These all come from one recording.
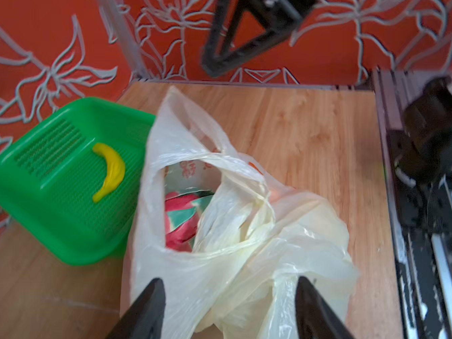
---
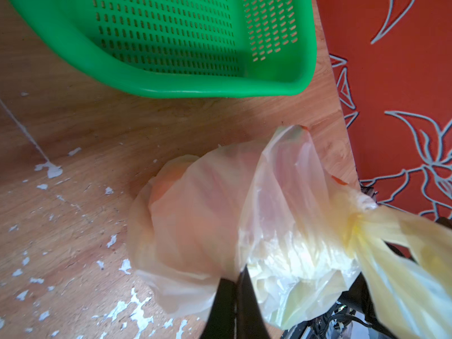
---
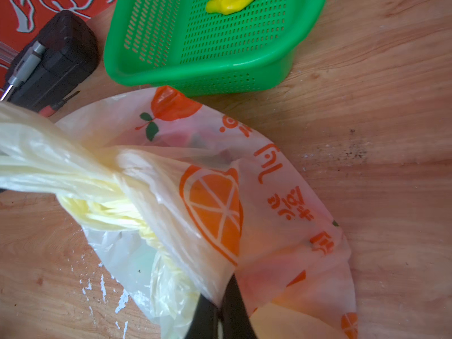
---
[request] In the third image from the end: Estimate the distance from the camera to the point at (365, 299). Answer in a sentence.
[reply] Relative to the camera, the point at (365, 299) sits at a depth of 12.1 inches.
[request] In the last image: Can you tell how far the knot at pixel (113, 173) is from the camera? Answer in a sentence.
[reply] The camera sees the knot at pixel (113, 173) at a depth of 3.4 inches.
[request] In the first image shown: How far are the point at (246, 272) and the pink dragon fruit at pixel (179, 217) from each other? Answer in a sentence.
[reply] Between the point at (246, 272) and the pink dragon fruit at pixel (179, 217), the distance is 4.4 inches.
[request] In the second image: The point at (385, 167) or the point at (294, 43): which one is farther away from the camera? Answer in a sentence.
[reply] Of the point at (385, 167) and the point at (294, 43), the one farther from the camera is the point at (385, 167).
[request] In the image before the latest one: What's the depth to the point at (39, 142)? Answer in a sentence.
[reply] The point at (39, 142) sits 6.4 inches from the camera.
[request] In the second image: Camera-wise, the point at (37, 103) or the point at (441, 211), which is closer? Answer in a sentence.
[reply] Out of the point at (37, 103) and the point at (441, 211), closest to the camera is the point at (37, 103).
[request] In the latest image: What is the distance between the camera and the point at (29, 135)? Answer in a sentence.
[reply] Looking through the camera, the point at (29, 135) is about 3.1 inches away.
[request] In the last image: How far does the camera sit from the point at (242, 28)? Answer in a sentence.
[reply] Judging by eye, the point at (242, 28) is 11.2 inches from the camera.
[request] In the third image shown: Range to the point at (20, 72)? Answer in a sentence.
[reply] The point at (20, 72) appears at a camera distance of 14.9 inches.
